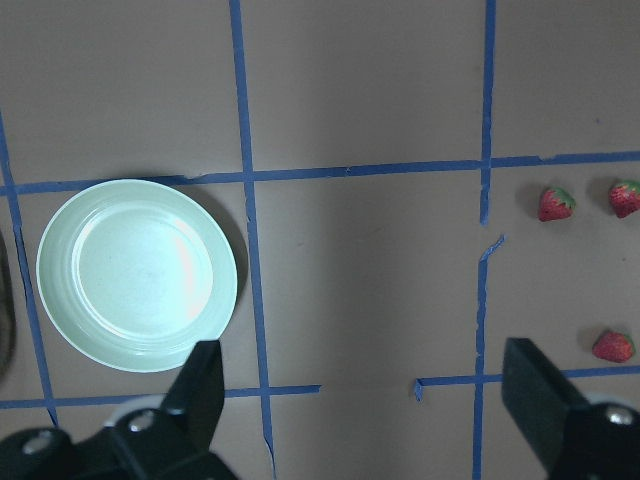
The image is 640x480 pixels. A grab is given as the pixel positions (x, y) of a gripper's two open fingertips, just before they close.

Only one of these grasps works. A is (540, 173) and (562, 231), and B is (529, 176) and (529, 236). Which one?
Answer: A

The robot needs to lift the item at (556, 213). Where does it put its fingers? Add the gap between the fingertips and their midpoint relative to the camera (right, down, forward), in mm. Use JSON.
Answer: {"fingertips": [[540, 230], [560, 177]], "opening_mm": 55, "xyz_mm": [224, -34, 470]}

